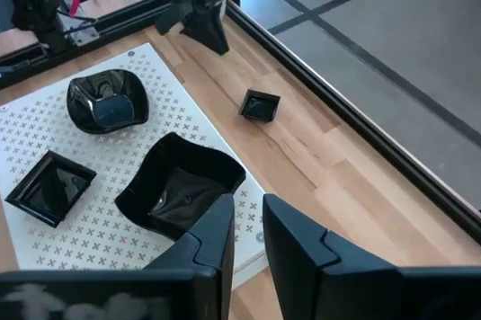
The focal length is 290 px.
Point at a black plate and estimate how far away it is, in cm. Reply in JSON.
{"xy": [107, 99], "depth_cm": 32.1}
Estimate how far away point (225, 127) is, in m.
0.52
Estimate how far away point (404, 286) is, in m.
0.04
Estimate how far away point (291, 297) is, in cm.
7.6
